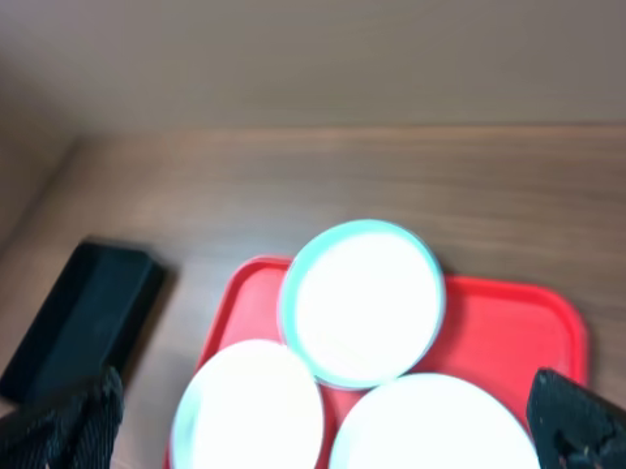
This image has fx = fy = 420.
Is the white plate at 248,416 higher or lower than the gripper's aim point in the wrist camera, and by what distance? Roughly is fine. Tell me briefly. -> 12 in down in the wrist view.
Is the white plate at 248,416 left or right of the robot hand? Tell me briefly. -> Left, judging by the image.
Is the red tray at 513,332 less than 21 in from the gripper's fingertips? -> yes
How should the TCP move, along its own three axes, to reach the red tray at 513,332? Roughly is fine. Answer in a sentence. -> The gripper should go 7 in right, 8 in down and 11 in forward.
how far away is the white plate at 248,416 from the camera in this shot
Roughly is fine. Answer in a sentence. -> I'd say 19 in.
